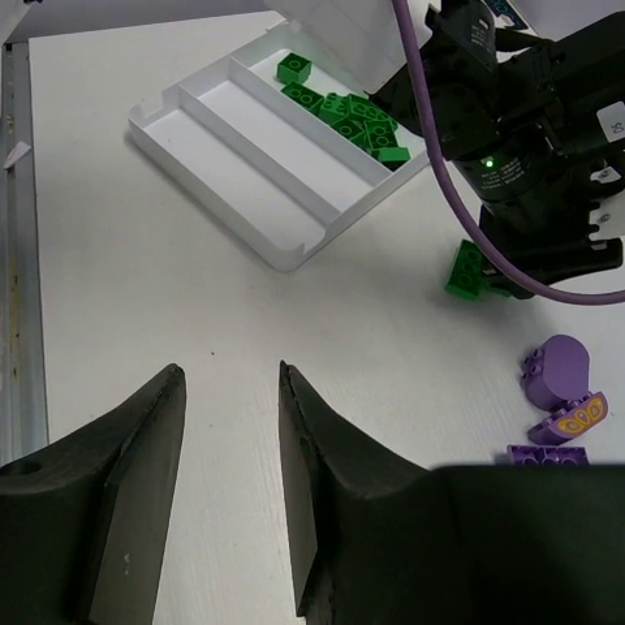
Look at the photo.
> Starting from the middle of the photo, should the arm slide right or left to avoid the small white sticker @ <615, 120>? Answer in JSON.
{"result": "left"}
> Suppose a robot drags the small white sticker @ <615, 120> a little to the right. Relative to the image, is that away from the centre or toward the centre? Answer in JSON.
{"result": "away from the centre"}
